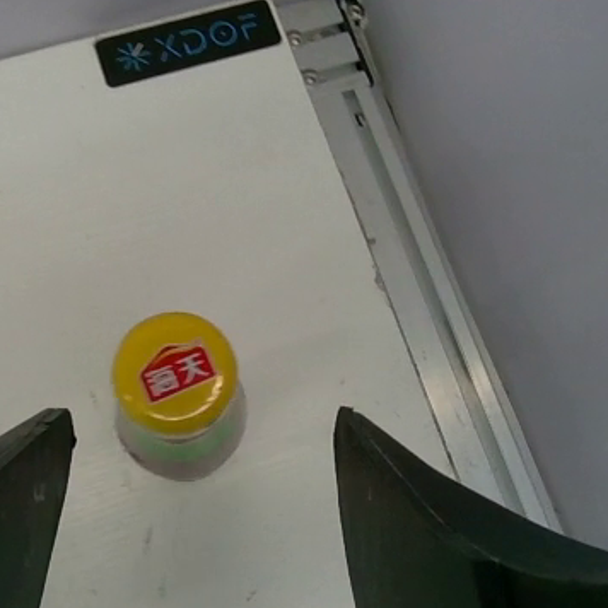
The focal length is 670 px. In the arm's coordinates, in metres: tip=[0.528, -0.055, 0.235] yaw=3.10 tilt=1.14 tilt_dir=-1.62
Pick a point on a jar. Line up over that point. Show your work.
Jar: pixel (173, 373)
Where the gripper would land: (202, 440)
Offset right in the image ≈ -0.008 m
Offset up in the image ≈ 0.017 m
Image right, in the arm's axes = (cos(yaw), sin(yaw)) = (cos(3.10), sin(3.10)) = (-0.999, 0.042)
Image up, in the arm's axes = (-sin(yaw), cos(yaw)) = (-0.042, -0.999)
Move = offset right · image right + offset up · image up = -0.008 · (-0.999, 0.042) + 0.017 · (-0.042, -0.999) = (0.007, -0.017) m
Goal = tip + move = (0.528, -0.055) + (0.007, -0.017) = (0.535, -0.072) m
Distance to move = √(0.007² + (-0.017)²) = 0.018 m
Already lined up (within 0.02 m)? 0.018 < 0.02, so yes
